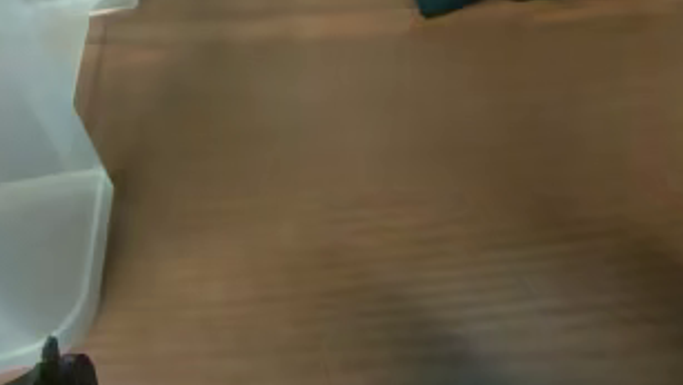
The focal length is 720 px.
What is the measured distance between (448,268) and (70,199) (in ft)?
0.45

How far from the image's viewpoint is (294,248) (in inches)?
9.87

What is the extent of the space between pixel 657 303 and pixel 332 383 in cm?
10.2

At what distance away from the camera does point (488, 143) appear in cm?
26.1

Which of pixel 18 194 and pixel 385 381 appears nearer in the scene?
pixel 385 381

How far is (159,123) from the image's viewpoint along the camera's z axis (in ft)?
0.97

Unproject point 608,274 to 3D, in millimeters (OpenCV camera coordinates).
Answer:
(85, 27, 222)

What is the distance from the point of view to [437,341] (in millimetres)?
221

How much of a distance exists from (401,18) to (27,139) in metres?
0.15

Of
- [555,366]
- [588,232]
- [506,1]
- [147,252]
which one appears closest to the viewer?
[555,366]

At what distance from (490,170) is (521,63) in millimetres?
55

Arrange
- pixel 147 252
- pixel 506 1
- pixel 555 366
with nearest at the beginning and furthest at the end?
pixel 555 366, pixel 147 252, pixel 506 1

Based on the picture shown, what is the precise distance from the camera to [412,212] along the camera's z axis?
250 mm

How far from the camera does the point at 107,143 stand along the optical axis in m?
0.29

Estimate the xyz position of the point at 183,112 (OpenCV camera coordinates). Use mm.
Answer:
(-61, -32, 298)

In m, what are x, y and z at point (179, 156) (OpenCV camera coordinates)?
(-0.060, -0.014, 0.285)

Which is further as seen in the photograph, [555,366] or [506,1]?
[506,1]

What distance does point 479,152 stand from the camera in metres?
0.26

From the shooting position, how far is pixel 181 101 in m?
0.30

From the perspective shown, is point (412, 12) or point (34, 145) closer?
point (34, 145)

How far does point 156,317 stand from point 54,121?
0.257 feet

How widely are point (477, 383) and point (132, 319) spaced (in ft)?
0.37

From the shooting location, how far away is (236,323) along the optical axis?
0.783 feet
